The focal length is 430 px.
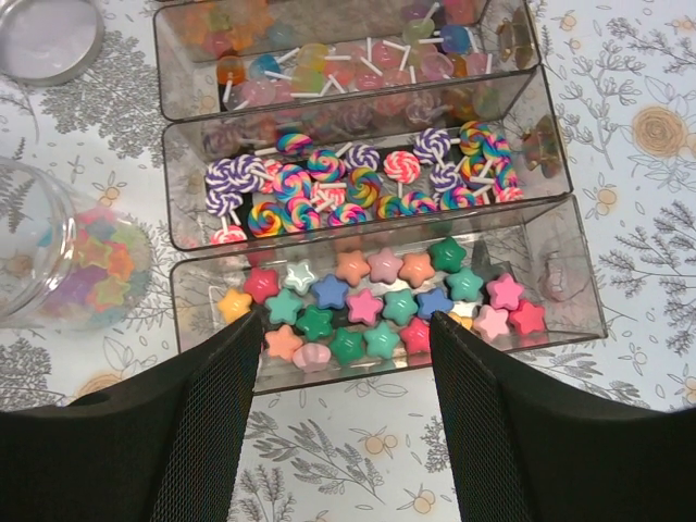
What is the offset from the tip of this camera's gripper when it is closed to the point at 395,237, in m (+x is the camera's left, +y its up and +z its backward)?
(-0.030, 0.036, -0.114)

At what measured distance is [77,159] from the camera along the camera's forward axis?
308 millimetres

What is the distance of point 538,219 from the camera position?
0.883ft

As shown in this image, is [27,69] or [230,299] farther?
[27,69]

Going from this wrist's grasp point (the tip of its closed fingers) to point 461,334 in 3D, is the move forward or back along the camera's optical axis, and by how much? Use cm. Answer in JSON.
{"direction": "back", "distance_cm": 3.1}

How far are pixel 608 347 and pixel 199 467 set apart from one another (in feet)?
0.938

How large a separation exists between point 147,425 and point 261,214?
0.236 m

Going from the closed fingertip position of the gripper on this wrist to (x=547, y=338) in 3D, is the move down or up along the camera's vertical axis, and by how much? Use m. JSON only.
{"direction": "down", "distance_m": 0.023}

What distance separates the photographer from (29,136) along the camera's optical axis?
311 millimetres

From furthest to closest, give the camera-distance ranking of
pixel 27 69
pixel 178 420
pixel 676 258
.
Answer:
pixel 27 69 > pixel 676 258 > pixel 178 420

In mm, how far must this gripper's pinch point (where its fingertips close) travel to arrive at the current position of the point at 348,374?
94

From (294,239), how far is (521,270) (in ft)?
0.525

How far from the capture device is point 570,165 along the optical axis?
1.006 ft

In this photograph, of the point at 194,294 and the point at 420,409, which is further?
the point at 420,409

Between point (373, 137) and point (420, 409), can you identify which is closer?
point (420, 409)

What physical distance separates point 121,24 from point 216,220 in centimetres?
17.7

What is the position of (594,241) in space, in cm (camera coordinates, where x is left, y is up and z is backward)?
(-17.2, 1.7, -29.7)

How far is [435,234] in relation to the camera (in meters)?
0.277

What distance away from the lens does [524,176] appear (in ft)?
0.927

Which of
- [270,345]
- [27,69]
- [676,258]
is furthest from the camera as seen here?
[27,69]

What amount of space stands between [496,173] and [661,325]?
153mm

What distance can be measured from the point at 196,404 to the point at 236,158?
23.6 centimetres

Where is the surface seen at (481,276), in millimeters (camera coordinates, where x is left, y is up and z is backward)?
(-90, -7, -291)

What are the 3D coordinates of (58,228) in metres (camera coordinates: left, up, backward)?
(0.139, 0.018, -0.202)

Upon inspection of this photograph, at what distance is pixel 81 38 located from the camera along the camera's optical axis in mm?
322

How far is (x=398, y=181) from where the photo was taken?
0.982ft

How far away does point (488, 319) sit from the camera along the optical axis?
0.273 meters
